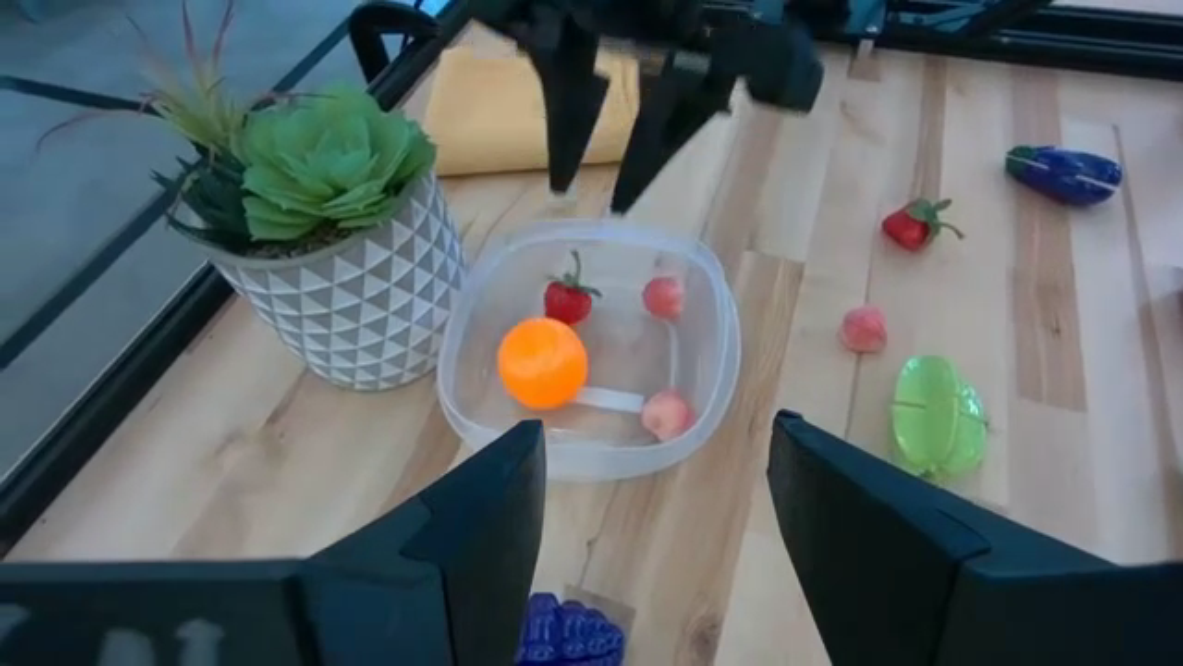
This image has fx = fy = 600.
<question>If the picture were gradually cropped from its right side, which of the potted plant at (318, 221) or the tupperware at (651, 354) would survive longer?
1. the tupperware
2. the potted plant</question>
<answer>2</answer>
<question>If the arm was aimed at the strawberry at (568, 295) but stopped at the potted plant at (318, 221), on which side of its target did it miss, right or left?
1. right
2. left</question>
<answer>2</answer>
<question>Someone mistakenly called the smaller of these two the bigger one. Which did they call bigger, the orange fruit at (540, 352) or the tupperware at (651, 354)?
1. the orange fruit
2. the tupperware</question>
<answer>1</answer>
